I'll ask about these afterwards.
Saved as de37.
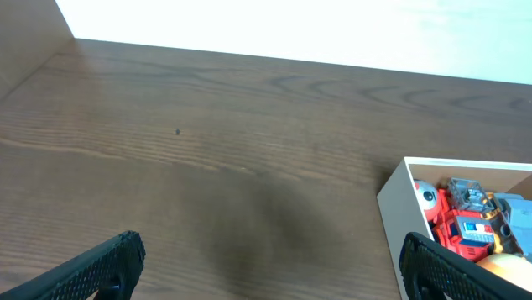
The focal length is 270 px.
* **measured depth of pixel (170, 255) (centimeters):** 35.1
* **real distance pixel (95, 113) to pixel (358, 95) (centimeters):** 52.3
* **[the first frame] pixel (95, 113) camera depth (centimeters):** 51.1
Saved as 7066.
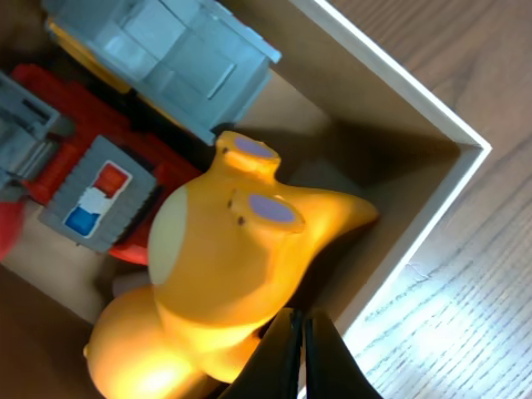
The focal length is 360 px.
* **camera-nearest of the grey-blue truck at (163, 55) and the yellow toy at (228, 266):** yellow toy
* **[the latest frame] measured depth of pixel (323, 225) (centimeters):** 13.3
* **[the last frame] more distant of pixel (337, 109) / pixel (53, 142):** pixel (337, 109)
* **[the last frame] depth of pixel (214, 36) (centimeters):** 14.3
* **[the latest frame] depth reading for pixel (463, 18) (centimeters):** 20.7
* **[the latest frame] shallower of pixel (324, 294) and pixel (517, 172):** pixel (324, 294)
